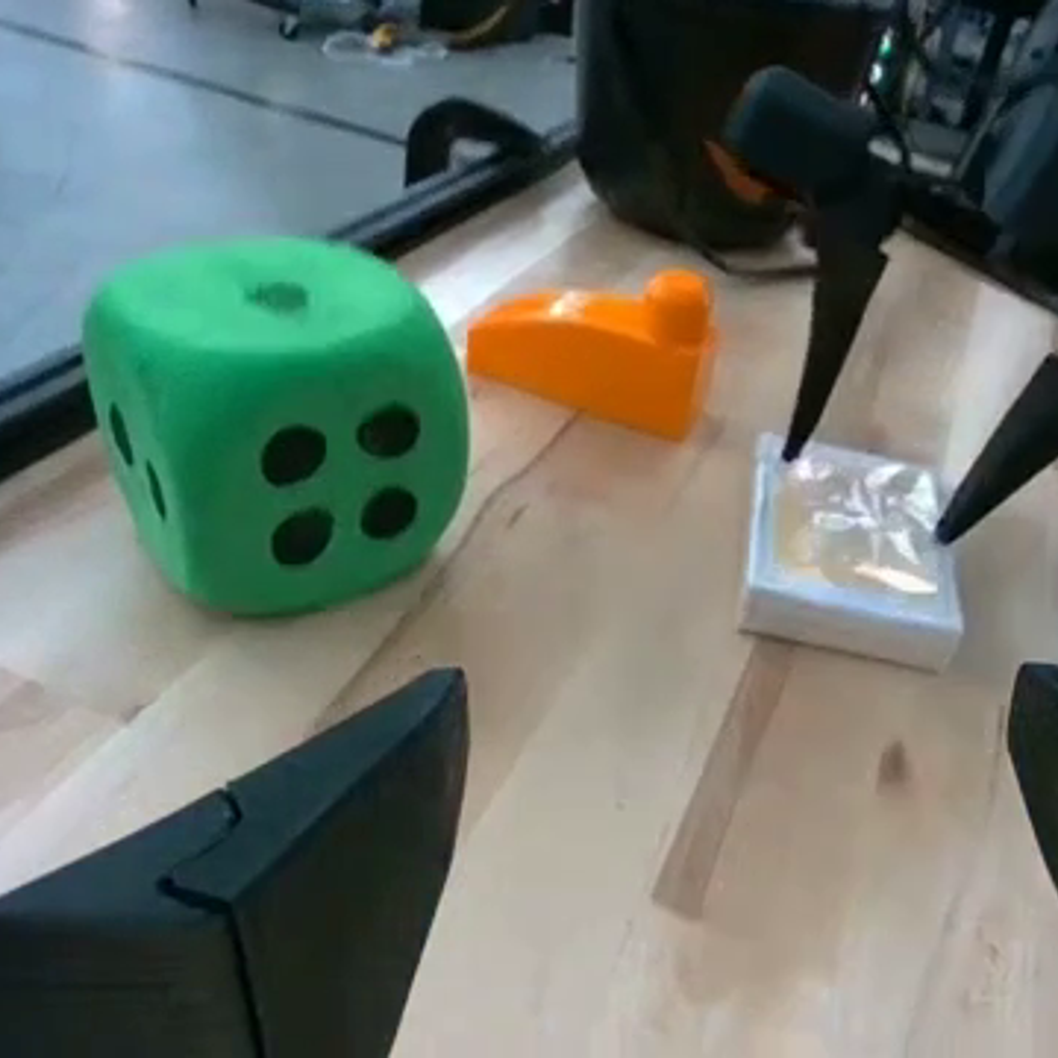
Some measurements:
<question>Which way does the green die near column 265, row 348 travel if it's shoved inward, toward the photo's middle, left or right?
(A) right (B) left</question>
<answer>(A) right</answer>
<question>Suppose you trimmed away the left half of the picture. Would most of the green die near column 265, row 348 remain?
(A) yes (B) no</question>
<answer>(B) no</answer>
